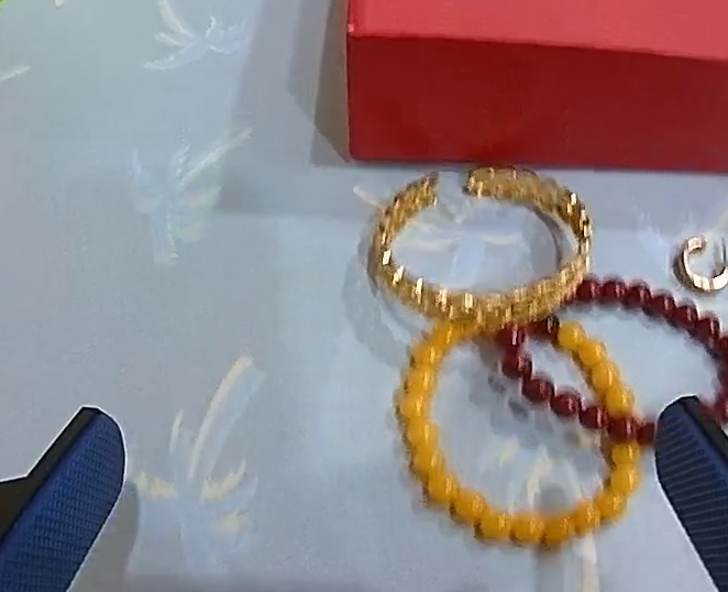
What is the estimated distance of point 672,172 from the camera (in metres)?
0.20

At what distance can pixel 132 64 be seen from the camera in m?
0.23

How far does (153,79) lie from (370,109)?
0.301 ft

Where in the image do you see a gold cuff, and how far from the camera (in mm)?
[483, 258], 189 mm

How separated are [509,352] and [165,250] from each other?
3.90 inches

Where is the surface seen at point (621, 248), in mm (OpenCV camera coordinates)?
(76, -13, 190)

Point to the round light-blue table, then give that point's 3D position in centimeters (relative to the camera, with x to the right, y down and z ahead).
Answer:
[120, 291], at (-6.8, 0.0, 18.0)

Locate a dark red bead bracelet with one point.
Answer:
(626, 362)

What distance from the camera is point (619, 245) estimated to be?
0.624 feet

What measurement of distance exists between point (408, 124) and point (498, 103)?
27mm

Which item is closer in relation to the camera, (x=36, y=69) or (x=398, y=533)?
(x=398, y=533)

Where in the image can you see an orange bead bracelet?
(521, 434)

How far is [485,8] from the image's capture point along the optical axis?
247 mm

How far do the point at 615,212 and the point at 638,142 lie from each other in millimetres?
23

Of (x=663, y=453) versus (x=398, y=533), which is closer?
(x=663, y=453)

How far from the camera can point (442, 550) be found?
147 millimetres

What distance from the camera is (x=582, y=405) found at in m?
0.16

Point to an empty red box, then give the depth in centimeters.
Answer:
(615, 15), 24.9 centimeters

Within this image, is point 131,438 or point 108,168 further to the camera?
point 108,168

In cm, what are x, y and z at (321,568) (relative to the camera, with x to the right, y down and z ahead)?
(-1.0, 6.2, 14.4)

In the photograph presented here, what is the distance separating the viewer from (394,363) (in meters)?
0.17

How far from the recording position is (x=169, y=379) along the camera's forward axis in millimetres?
167
